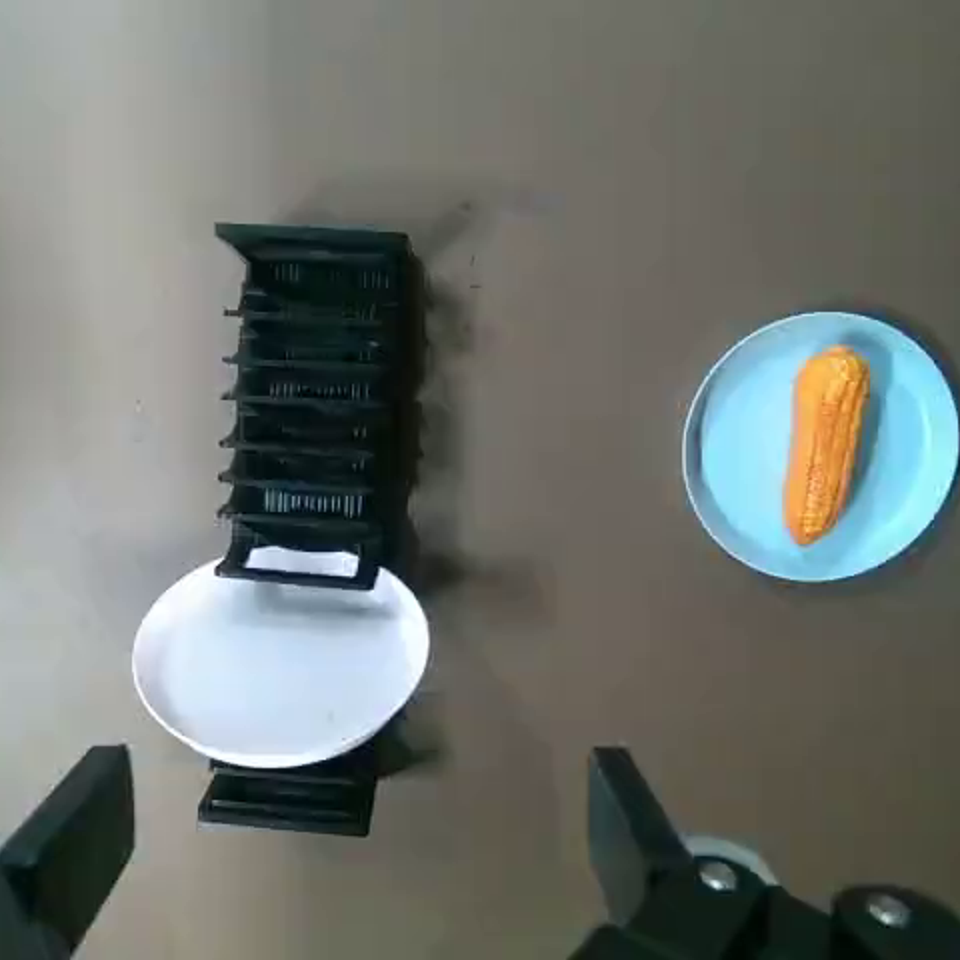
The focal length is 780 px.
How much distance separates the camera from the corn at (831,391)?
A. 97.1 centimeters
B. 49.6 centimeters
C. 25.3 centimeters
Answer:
B
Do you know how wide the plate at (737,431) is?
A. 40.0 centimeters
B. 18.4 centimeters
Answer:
B
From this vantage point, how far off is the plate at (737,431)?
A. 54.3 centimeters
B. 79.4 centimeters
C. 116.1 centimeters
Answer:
A
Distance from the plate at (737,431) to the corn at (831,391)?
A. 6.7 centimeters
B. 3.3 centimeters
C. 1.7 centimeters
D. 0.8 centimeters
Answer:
A
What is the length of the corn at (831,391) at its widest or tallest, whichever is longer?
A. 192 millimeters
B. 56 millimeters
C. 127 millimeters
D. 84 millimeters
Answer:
C
